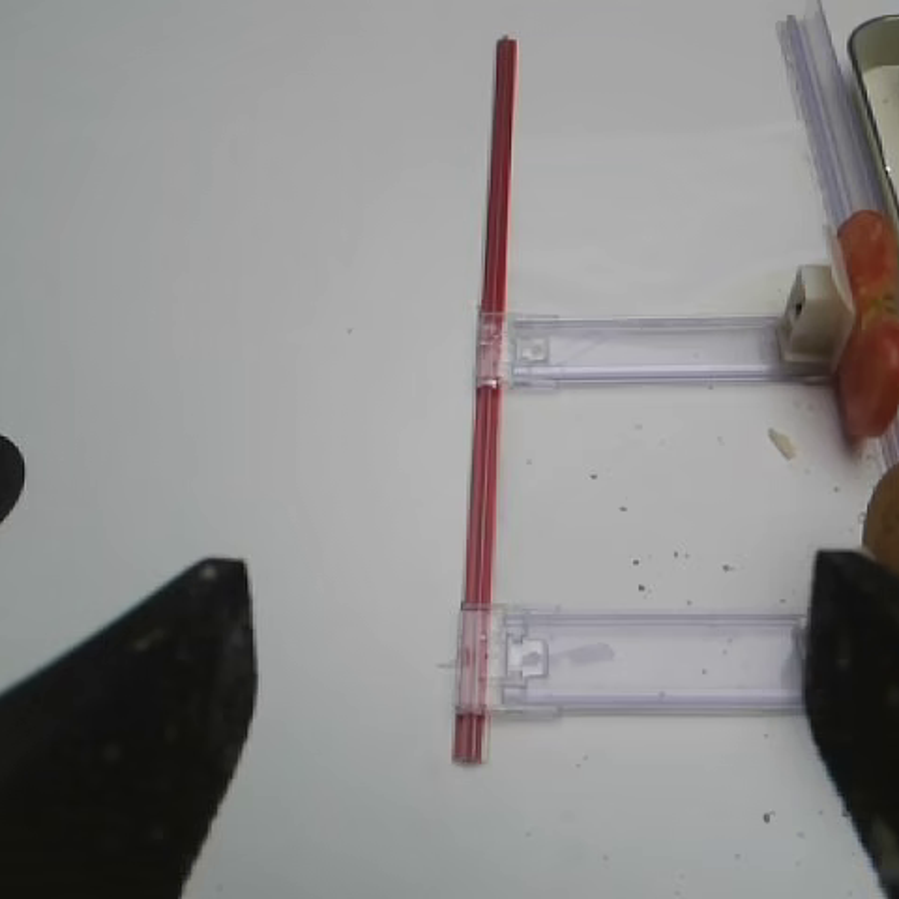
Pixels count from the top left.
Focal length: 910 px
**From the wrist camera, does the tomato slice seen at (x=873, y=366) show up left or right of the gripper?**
Right, as far as I can tell.

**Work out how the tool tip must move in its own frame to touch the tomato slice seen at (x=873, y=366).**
It's 5.2 inches to the right, 1.6 inches down and 8.7 inches forward in the gripper's frame.

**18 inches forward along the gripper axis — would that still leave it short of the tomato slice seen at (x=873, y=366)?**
No.

